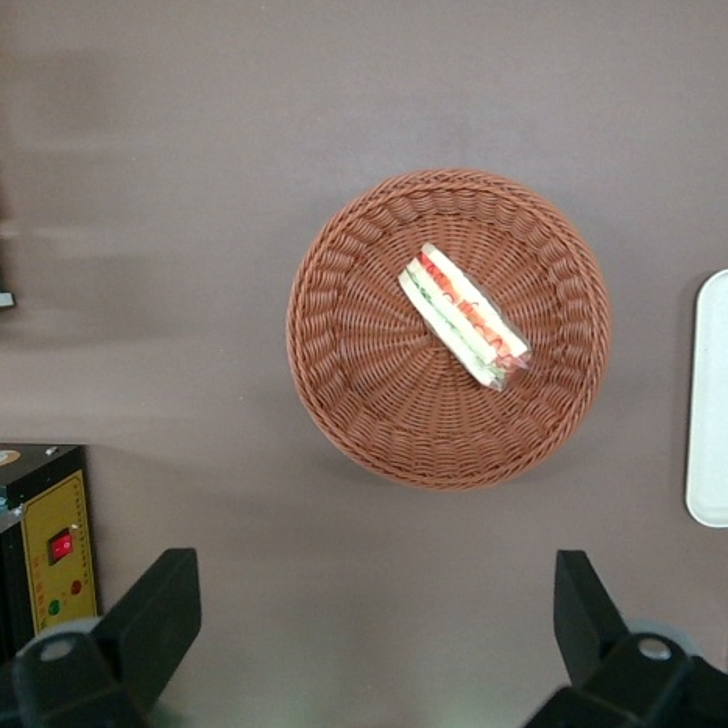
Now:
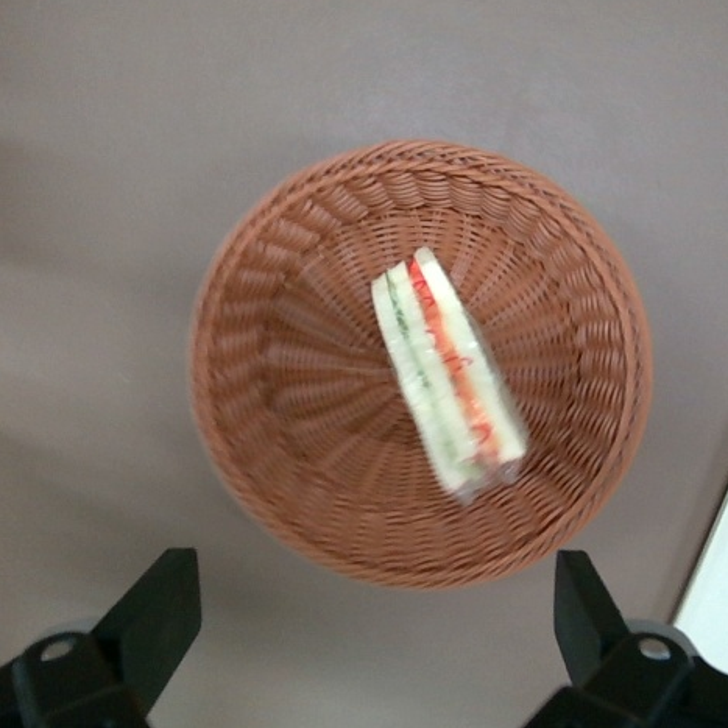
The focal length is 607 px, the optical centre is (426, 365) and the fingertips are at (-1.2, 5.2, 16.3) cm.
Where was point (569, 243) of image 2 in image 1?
[521, 212]
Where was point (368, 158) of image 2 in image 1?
[375, 194]
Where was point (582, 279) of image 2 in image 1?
[538, 234]
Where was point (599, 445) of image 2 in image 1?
[585, 345]
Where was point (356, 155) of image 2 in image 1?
[366, 195]
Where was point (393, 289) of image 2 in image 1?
[413, 276]
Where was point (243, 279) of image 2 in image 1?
[312, 300]
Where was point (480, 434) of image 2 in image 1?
[496, 344]
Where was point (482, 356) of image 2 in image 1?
[484, 298]
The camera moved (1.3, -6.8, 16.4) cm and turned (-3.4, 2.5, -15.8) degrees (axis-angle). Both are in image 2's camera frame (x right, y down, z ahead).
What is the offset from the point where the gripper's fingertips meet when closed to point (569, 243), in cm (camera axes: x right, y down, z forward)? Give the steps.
In image 1: (521, 212)
Lens distortion: small
With the camera's turn undone = (521, 212) rotated by (3.4, -2.5, 15.8) degrees = (539, 203)
Parallax in y = 203 − 243 = -40 px
Pixels from centre = 203 − 365 = -162 px
Depth = (focal length × move down − pixels from centre × move ahead) / parallax = (607 × (-6.8) − (-162) × 16.4) / (-40) = (-4127.6 − (-2656.8)) / (-40) = -1470.8 / (-40) = 36.8 cm
Right of the camera = (x − centre x) × depth / focal length = (569 − 426) × 36.8 / 607 = 8.7 cm
Down from the camera = (y − centre y) × depth / focal length = (243 − 365) × 36.8 / 607 = -7.4 cm
Offset = (right, down, depth) − fingertips = (8.7, -7.4, 36.8) − (-1.2, 5.2, 16.3) = (9.9, -12.6, 20.5) cm
Between the fingers? no
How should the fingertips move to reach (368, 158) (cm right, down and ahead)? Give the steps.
In image 1: (375, 194)
Lens distortion: small
With the camera's turn undone = (375, 194) rotated by (3.4, -2.5, 15.8) degrees = (402, 143)
Parallax in x = 402 − 368 = 34 px
Pixels from centre = 402 − 426 = -24 px
Depth = (focal length × move right − pixels from centre × move ahead) / parallax = (607 × 1.3 − (-24) × 16.4) / 34 = (789.1 − (-393.6)) / 34 = 1182.7 / 34 = 34.8 cm
Right of the camera = (x − centre x) × depth / focal length = (368 − 426) × 34.8 / 607 = -3.3 cm
Down from the camera = (y − centre y) × depth / focal length = (158 − 365) × 34.8 / 607 = -11.9 cm
Offset = (right, down, depth) − fingertips = (-3.3, -11.9, 34.8) − (-1.2, 5.2, 16.3) = (-2.1, -17.1, 18.5) cm
Between the fingers? no
